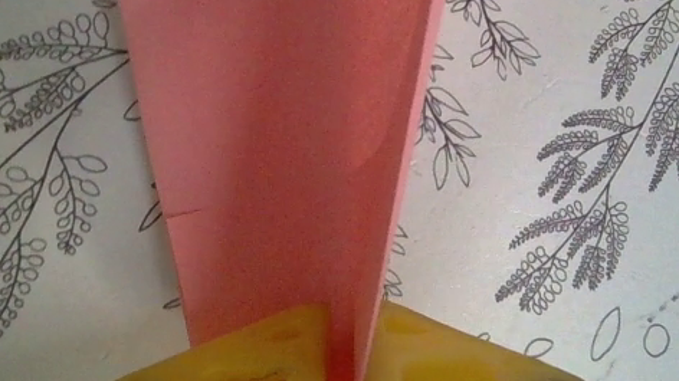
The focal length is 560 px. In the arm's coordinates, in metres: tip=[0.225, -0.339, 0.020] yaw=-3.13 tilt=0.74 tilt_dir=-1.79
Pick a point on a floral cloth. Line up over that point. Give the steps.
Floral cloth: at (26, 115)
Where the gripper would land: (338, 325)
Offset right in the image ≈ -0.054 m
Offset up in the image ≈ 0.036 m
Image right, in the arm's axes = (cos(yaw), sin(yaw)) = (cos(-3.13), sin(-3.13)) = (-1.000, -0.012)
Image up, in the arm's axes = (-sin(yaw), cos(yaw)) = (0.012, -1.000)
Move = offset right × image right + offset up × image up = -0.054 × (-1.000, -0.012) + 0.036 × (0.012, -1.000) = (0.054, -0.035) m
New position = tip + move = (0.225, -0.339) + (0.054, -0.035) = (0.279, -0.374) m
Length of the move = √(0.054² + (-0.035)²) = 0.064 m
Already lined up (within 0.02 m)? 0.064 ≥ 0.02, so no
